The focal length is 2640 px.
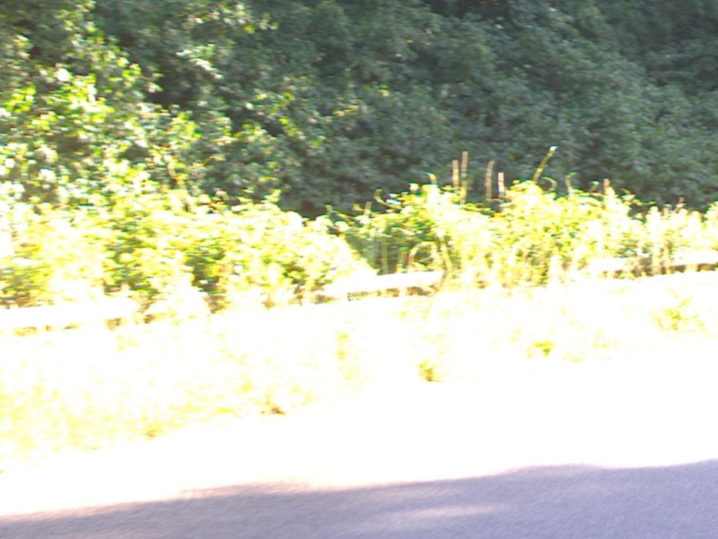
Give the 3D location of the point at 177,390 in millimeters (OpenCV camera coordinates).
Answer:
(-1045, 692, 15248)

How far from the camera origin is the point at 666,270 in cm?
2491

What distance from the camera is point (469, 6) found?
48666 millimetres

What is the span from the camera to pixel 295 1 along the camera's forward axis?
139ft

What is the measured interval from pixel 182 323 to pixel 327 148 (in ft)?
71.3

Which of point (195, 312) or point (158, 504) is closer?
point (158, 504)

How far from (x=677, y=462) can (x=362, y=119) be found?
25284 millimetres

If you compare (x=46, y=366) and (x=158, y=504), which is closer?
(x=158, y=504)

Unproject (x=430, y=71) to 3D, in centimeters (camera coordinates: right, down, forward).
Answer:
(116, -319, 4277)

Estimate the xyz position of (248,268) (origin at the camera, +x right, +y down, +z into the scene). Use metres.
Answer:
(-0.75, -0.01, 17.99)

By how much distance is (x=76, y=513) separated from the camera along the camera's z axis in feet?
39.1

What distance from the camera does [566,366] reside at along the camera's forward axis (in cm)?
2050

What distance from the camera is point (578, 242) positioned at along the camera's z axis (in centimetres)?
2304

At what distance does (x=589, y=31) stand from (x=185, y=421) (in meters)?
32.0

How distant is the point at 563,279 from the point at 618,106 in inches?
849

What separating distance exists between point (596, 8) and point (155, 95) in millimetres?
13409

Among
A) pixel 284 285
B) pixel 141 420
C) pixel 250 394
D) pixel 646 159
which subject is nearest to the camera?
pixel 141 420

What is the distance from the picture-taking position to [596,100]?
146 ft

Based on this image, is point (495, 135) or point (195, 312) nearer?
point (195, 312)

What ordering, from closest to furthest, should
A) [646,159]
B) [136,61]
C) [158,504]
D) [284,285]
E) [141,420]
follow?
1. [158,504]
2. [141,420]
3. [284,285]
4. [136,61]
5. [646,159]

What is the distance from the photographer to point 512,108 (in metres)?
43.4

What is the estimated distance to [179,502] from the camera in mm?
12304

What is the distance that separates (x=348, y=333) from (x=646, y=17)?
30.7 metres
